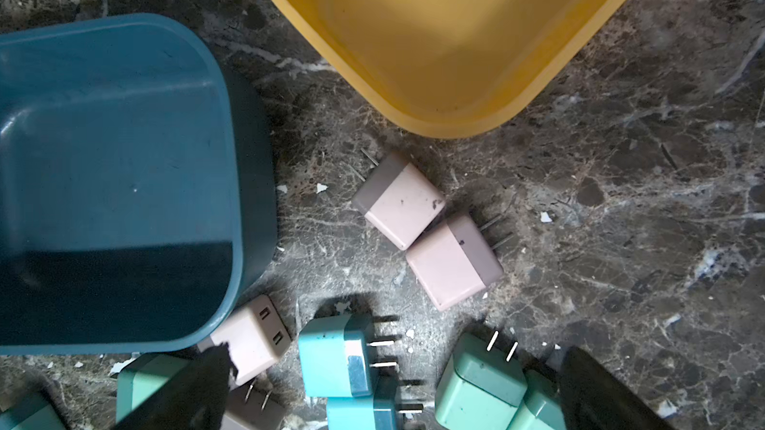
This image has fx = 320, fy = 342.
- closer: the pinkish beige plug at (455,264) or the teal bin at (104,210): The pinkish beige plug
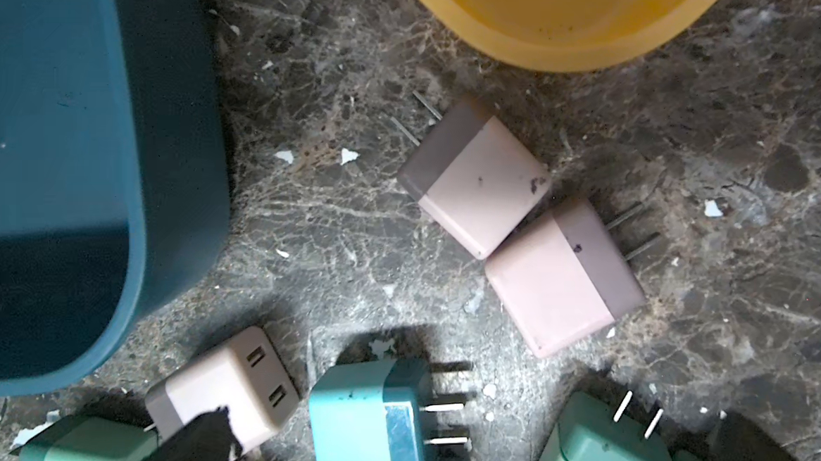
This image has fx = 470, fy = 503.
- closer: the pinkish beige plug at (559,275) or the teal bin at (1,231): The pinkish beige plug
